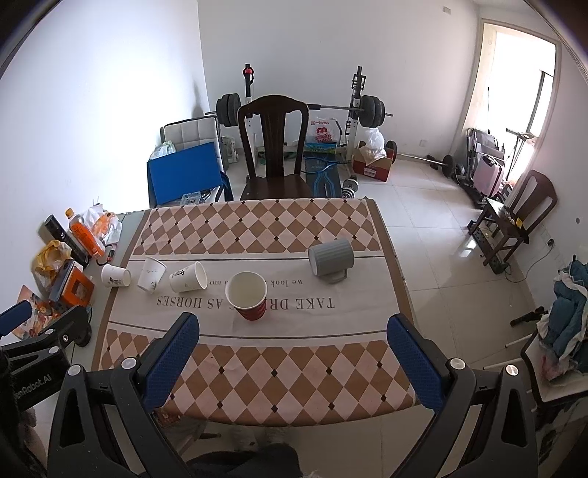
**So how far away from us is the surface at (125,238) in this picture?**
approximately 2.3 ft

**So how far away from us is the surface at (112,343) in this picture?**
approximately 1.5 ft

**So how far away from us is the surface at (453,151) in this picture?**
approximately 7.5 ft

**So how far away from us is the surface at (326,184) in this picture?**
approximately 6.1 ft

